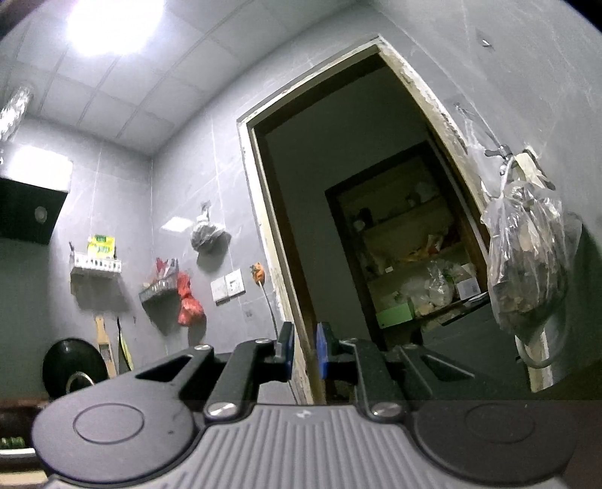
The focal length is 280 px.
Question: The doorway @ (339, 188) — depth in inches? Digits only. Answer "can't see it" if you can't see it.
Answer: 89

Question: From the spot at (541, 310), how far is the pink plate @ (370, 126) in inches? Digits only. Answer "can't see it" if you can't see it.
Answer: can't see it

Question: How far does the camera sit from the spot at (538, 235) in inches? Digits only.
Answer: 14

